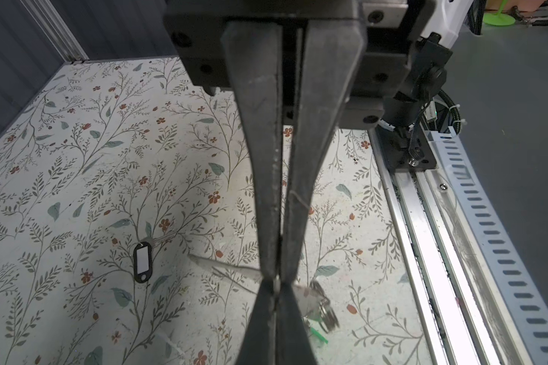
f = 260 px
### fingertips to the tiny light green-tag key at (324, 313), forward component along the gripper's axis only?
The tiny light green-tag key at (324, 313): 4.4 in.

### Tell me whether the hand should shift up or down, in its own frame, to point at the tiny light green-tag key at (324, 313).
Move down.

